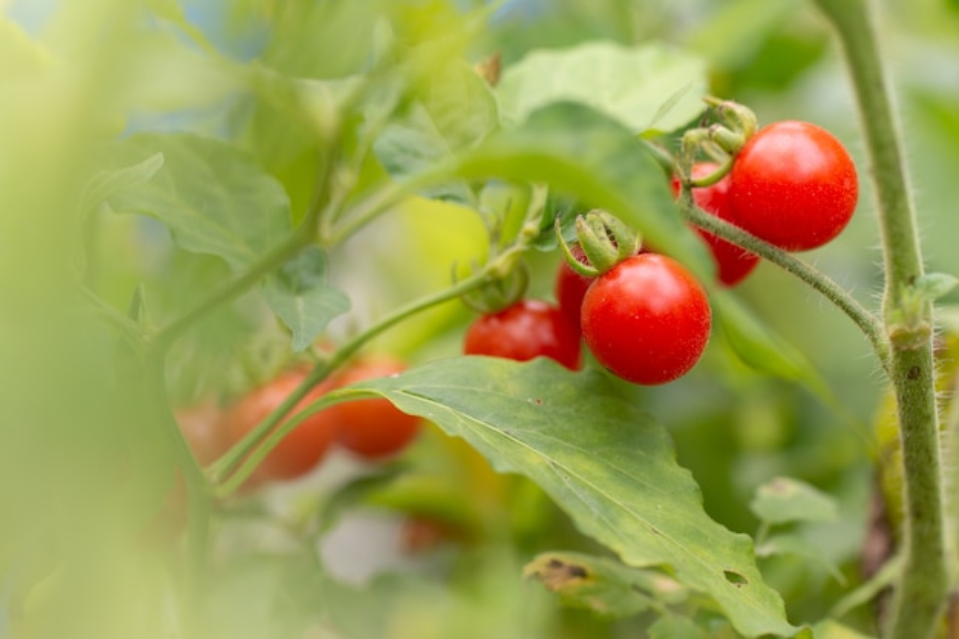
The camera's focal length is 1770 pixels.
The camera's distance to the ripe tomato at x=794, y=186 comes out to 35 centimetres.
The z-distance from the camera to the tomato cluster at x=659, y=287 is 35 centimetres.
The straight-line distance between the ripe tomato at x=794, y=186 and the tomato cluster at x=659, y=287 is 3 centimetres.
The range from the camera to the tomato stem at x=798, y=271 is 34 centimetres.
